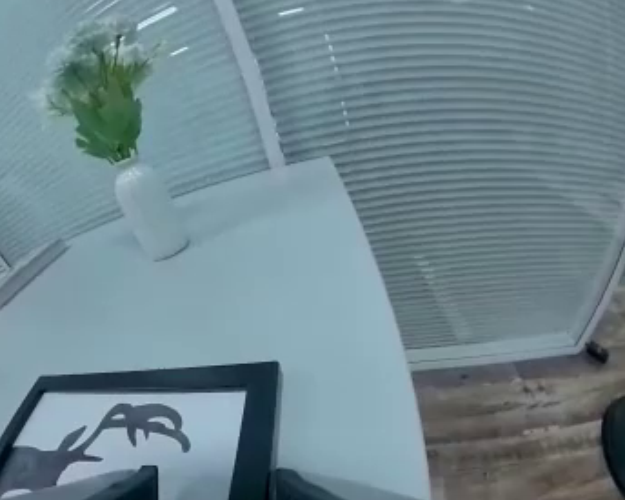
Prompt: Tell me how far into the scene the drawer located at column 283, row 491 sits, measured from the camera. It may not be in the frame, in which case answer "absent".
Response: absent

Prompt: For my depth test, please say which of the table located at column 248, row 270 and the spot at column 360, row 164 is the farther object. It may not be in the frame, in which case answer "absent".
Response: the spot at column 360, row 164

